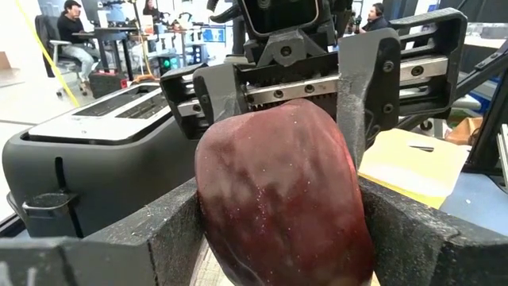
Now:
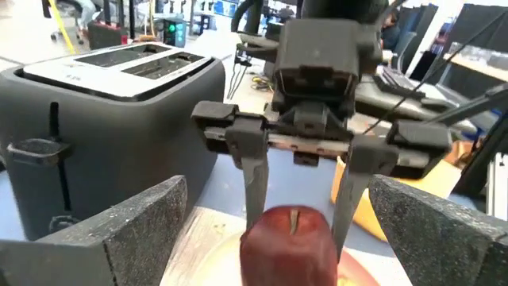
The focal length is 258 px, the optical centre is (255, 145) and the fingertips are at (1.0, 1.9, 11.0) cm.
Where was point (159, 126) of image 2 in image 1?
[155, 162]
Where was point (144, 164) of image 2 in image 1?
[147, 199]
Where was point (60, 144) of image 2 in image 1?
[68, 194]
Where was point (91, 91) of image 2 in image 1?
[90, 141]
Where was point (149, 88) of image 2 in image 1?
[142, 128]
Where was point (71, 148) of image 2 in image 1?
[79, 197]
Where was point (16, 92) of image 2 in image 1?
[23, 155]
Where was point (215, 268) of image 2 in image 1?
out of view
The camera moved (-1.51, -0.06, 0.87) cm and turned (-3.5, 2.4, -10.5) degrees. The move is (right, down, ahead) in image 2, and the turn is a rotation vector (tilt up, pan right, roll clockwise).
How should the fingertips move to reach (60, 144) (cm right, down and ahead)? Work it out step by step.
Same point in image 1: (68, 194)
Lens distortion: small
With the camera's turn undone = (68, 194) rotated by (3.5, -2.4, 10.5) degrees = (48, 143)
Disparity in x = 48 - 60 = -12 px
Pixels from centre = 48 - 255 = -207 px
Depth = (focal length · move right - pixels from centre · move ahead) / disparity = (258 · (-1.51) - (-207) · 0.87) / (-12) = (-389.58 - (-180.09)) / (-12) = -209.49 / (-12) = 17.5 cm
Right of the camera ≈ -13.4 cm
Down from the camera ≈ -0.1 cm
From the fingertips = (right, down, depth) - fingertips = (-13.4, -0.1, 17.5) - (1.0, 1.9, 11.0) = (-14.4, -2.0, 6.5) cm
If I closed now, would that point be between the fingertips? no
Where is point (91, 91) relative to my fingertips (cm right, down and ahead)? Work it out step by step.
Same point in image 1: (90, 141)
Lens distortion: small
With the camera's turn undone = (90, 141) rotated by (3.5, -2.4, 10.5) degrees = (78, 93)
Disparity in x = 78 - 91 = -13 px
Pixels from centre = 78 - 255 = -177 px
Depth = (focal length · move right - pixels from centre · move ahead) / disparity = (258 · (-1.51) - (-177) · 0.87) / (-13) = (-389.58 - (-153.99)) / (-13) = -235.59 / (-13) = 18.1 cm
Right of the camera = (x - centre x) · depth / focal length = (91 - 255) · 18.1 / 258 = -11.5 cm
Down from the camera = (y - centre y) · depth / focal length = (91 - 145) · 18.1 / 258 = -3.8 cm
From the fingertips = (right, down, depth) - fingertips = (-11.5, -3.8, 18.1) - (1.0, 1.9, 11.0) = (-12.5, -5.7, 7.1) cm
If I closed now, would that point be between the fingertips? no
